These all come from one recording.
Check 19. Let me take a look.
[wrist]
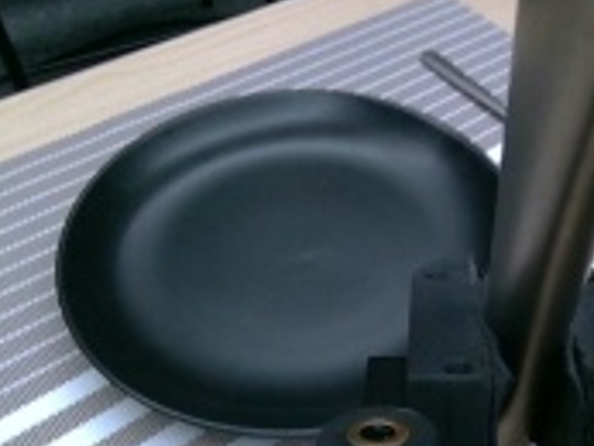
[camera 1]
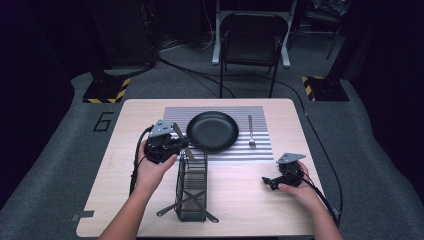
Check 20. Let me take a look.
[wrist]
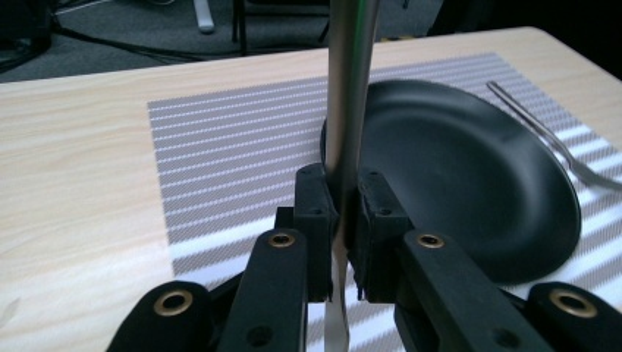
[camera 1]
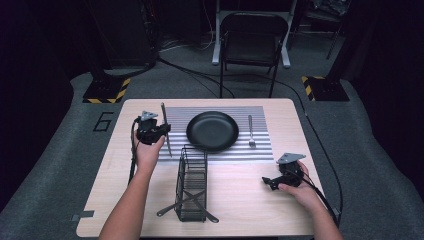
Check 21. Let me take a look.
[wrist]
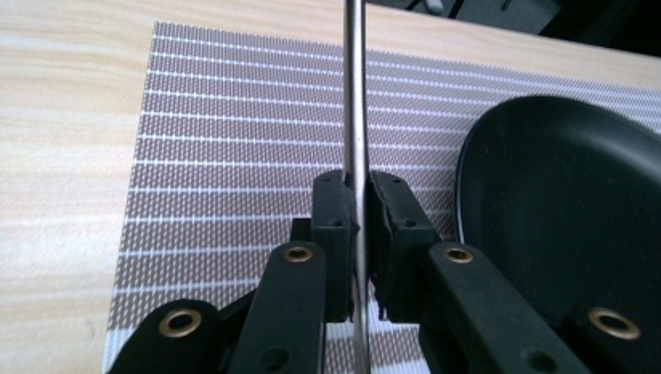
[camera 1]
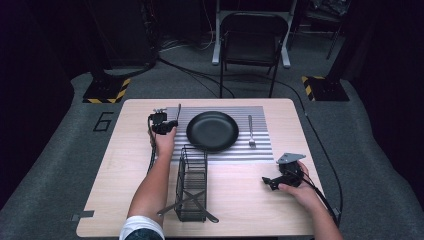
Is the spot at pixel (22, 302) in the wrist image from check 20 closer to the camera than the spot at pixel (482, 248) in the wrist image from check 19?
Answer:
yes
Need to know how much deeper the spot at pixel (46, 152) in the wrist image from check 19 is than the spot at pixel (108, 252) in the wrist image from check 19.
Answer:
7.9cm
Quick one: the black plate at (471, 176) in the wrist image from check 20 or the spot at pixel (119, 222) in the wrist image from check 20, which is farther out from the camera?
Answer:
the black plate at (471, 176) in the wrist image from check 20
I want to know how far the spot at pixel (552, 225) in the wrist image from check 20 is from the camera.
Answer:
24.1cm
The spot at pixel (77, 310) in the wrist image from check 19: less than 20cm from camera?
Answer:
no
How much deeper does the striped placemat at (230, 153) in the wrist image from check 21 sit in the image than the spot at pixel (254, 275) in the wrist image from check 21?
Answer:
2.4cm
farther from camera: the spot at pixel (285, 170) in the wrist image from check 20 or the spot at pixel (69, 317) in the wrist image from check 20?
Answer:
the spot at pixel (285, 170) in the wrist image from check 20
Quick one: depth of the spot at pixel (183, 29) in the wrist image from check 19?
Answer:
163.3cm
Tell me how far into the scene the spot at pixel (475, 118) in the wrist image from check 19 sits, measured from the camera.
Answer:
43.6cm
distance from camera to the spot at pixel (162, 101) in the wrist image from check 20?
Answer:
29.6cm
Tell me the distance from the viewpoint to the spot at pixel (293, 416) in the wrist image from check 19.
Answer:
28.8cm
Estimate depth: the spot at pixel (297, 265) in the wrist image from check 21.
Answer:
6.7cm
